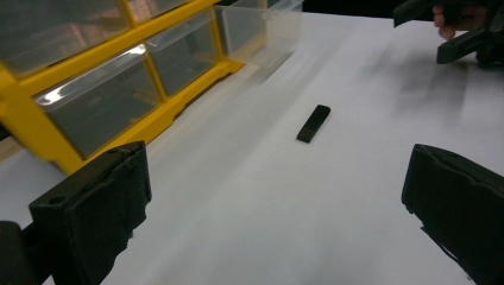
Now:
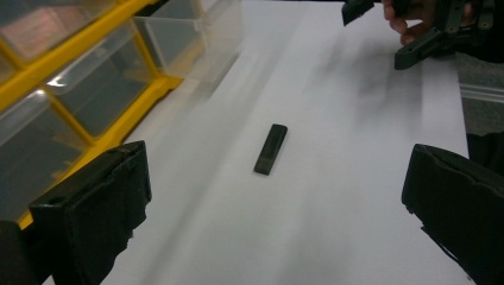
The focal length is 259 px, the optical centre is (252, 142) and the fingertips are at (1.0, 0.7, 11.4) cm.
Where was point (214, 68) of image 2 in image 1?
[273, 57]
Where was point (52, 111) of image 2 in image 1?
[144, 64]
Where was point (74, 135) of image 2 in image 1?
[153, 90]
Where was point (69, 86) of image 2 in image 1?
[161, 47]
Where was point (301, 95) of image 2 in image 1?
[346, 87]
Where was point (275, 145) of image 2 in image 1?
[318, 120]
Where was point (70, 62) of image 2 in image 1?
[165, 30]
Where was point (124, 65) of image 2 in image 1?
[195, 49]
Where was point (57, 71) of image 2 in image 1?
[155, 35]
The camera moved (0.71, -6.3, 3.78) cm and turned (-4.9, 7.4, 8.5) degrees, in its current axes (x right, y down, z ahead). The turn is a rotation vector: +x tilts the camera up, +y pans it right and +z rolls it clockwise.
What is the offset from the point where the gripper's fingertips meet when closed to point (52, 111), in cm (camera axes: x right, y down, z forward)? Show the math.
Same point in image 1: (144, 64)
Lens distortion: small
Without the rotation = (144, 64) rotated by (4.9, -7.4, -8.5) degrees = (85, 54)
Disparity in y = 54 - 111 = -57 px
Pixels from centre = 54 - 142 = -88 px
Depth = (focal length * move down - pixels from centre * move ahead) / disparity = (259 * (-6.3) - (-88) * 3.78) / (-57) = (-1631.7 - (-332.64)) / (-57) = -1299.06 / (-57) = 22.8 cm
Right of the camera ≈ -17.8 cm
Down from the camera ≈ -2.8 cm
From the fingertips = (right, down, depth) - fingertips = (-17.8, -2.8, 22.8) - (1.0, 0.7, 11.4) = (-18.8, -3.5, 11.4) cm
Between the fingers? no
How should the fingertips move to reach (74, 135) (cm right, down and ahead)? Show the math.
Same point in image 1: (153, 90)
Lens distortion: small
Without the rotation = (153, 90) rotated by (4.9, -7.4, -8.5) degrees = (101, 82)
Disparity in y = 82 - 135 = -53 px
Pixels from centre = 82 - 142 = -60 px
Depth = (focal length * move down - pixels from centre * move ahead) / disparity = (259 * (-6.3) - (-60) * 3.78) / (-53) = (-1631.7 - (-226.8)) / (-53) = -1404.9 / (-53) = 26.5 cm
Right of the camera ≈ -18.4 cm
Down from the camera ≈ -0.7 cm
From the fingertips = (right, down, depth) - fingertips = (-18.4, -0.7, 26.5) - (1.0, 0.7, 11.4) = (-19.4, -1.4, 15.1) cm
Between the fingers? no
